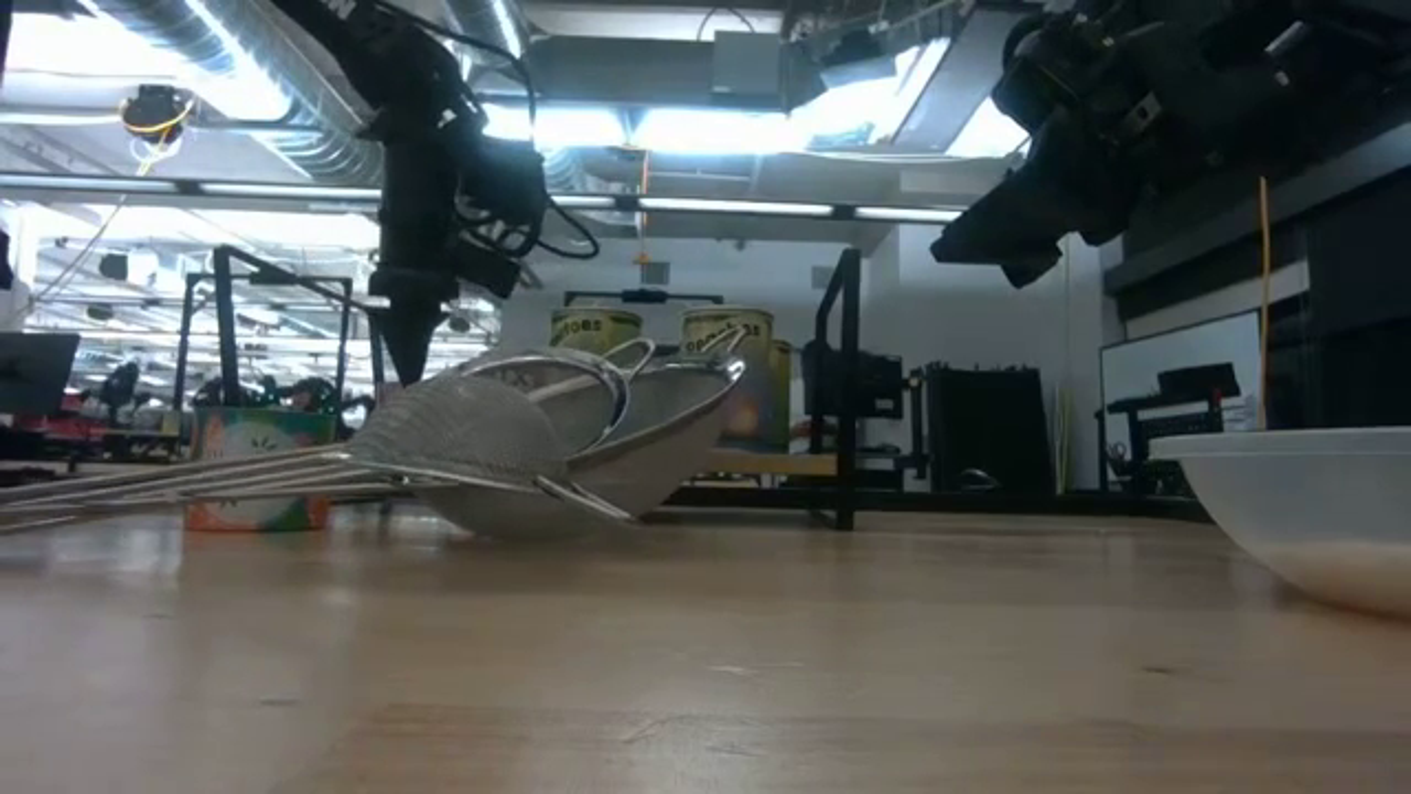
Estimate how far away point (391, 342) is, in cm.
57.7
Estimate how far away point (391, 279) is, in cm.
51.0
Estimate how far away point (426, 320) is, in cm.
58.1
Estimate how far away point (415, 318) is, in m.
0.583
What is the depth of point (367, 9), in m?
0.548
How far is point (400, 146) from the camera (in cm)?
56.4
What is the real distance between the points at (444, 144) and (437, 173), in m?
0.025
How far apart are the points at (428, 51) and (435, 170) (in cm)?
9.1
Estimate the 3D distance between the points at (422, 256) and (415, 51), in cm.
15.7
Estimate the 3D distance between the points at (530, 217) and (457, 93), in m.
0.117
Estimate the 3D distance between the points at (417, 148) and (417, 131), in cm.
1.4
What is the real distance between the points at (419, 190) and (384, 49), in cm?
10.4
